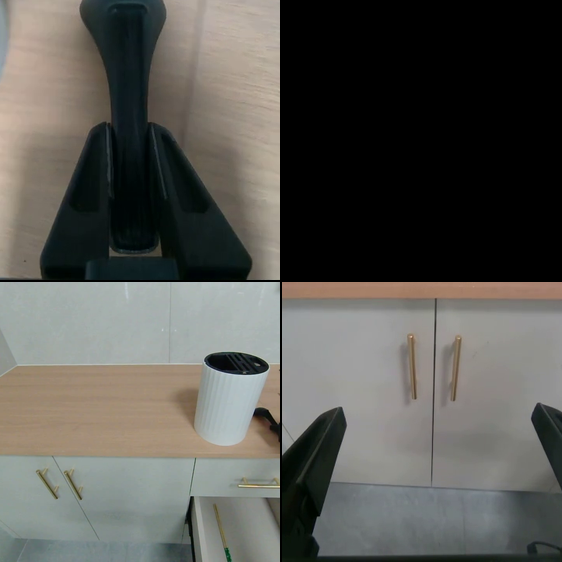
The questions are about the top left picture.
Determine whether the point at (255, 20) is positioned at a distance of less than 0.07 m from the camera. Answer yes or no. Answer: No
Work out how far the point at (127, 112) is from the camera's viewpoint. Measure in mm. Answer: 118
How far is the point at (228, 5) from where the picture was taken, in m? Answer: 0.170
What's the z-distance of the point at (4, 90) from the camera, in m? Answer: 0.137
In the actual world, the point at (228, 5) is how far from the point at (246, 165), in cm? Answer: 9.9
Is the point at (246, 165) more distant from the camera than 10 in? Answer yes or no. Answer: No
